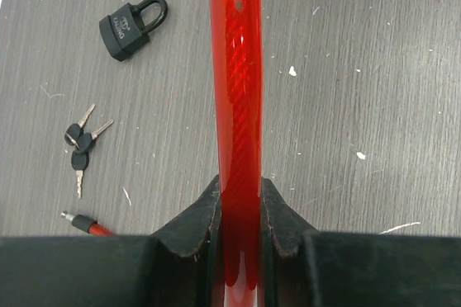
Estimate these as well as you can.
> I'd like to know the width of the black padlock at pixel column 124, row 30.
5.2 cm.
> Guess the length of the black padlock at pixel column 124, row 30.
9.0 cm.
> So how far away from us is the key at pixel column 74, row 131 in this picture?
42.6 cm.
